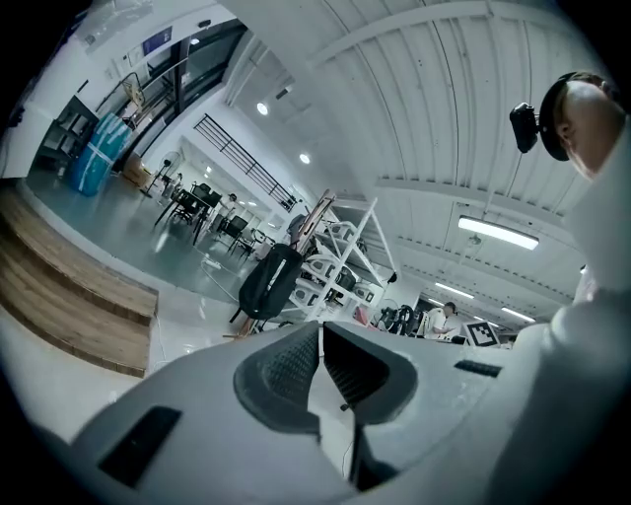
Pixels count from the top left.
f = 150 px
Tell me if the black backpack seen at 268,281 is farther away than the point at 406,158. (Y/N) N
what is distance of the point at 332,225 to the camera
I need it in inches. around 65.0 inches
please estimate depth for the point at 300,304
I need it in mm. around 1489 millimetres
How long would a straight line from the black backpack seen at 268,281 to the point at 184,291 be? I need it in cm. around 82.6 centimetres
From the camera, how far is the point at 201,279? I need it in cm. around 140.8 centimetres
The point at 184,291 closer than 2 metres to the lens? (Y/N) Y
